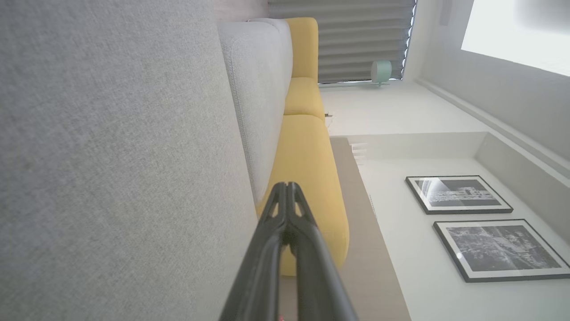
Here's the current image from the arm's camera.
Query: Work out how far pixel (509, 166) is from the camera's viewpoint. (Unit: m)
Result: About 1.7 metres.
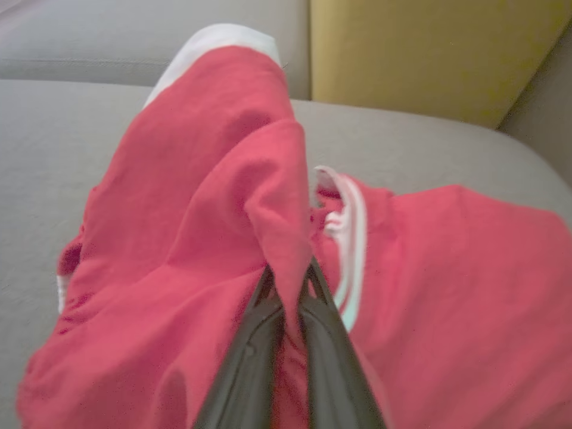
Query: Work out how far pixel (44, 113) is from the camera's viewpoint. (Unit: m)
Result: About 0.3 metres.
